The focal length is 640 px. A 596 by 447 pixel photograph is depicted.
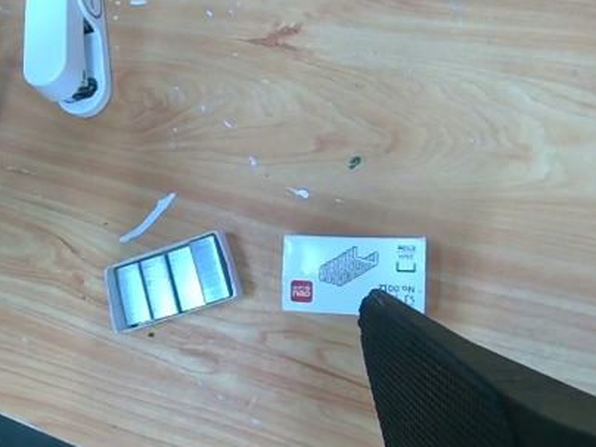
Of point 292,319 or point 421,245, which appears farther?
point 292,319

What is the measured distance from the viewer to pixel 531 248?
25.5 cm

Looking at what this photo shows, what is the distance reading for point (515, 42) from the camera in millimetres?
265

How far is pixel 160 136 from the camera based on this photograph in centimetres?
28.9

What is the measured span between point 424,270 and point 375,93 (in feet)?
0.256

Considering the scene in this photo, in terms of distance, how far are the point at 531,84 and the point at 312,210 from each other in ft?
0.320

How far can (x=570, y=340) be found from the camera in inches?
9.83

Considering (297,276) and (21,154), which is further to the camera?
(21,154)

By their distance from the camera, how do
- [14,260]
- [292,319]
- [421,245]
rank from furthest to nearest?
[14,260] > [292,319] > [421,245]

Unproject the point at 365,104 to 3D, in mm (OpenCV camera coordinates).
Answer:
(27, -50, 273)

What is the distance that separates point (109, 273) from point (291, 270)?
0.276ft

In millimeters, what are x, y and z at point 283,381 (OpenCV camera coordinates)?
(-7, 66, 267)

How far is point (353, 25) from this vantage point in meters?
0.278

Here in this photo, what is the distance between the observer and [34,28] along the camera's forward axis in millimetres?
268

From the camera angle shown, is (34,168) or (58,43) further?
(34,168)

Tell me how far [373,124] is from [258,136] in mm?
49

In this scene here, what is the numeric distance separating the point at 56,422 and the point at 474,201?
0.683 ft

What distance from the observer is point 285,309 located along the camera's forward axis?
0.254 meters

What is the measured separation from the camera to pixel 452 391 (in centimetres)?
10.2

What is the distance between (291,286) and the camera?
0.254 meters

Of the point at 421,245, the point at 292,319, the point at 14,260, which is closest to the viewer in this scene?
the point at 421,245

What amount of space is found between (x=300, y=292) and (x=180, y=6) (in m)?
0.147

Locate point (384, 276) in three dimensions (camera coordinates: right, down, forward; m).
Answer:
(0.031, 0.020, 0.247)
